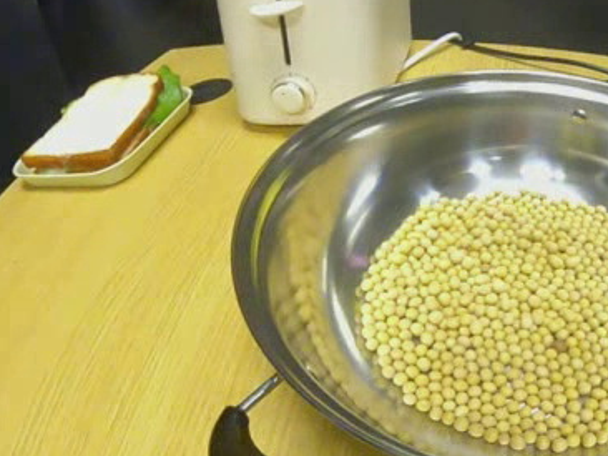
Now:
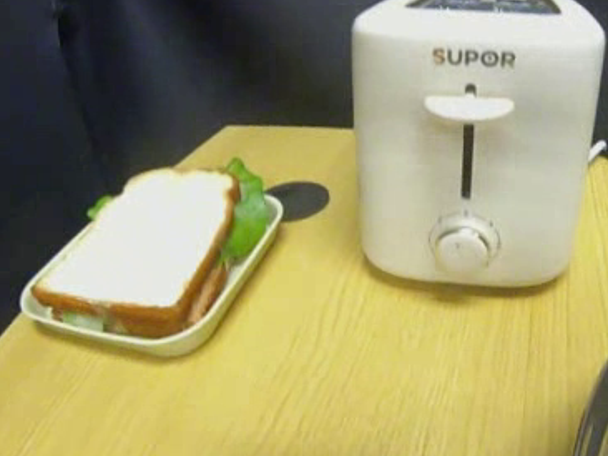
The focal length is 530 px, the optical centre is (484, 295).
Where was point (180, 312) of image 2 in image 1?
[113, 155]
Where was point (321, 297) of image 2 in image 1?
[209, 143]
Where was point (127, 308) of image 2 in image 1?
[79, 156]
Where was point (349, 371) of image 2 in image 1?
[213, 181]
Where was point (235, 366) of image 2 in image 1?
[146, 186]
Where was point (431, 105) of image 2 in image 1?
[252, 10]
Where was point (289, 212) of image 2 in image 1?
[199, 96]
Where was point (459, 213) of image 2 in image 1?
[284, 75]
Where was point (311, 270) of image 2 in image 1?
[207, 129]
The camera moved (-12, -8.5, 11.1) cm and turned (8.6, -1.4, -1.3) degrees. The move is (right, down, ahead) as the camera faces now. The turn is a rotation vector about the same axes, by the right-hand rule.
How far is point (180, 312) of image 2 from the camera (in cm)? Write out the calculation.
Same point in image 1: (113, 155)
Lens distortion: too large to triangulate
Depth by eye ≈ 22.3 cm
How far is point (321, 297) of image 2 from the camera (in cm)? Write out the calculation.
Same point in image 1: (209, 143)
Lens distortion: too large to triangulate
Depth by eye ≈ 28.0 cm
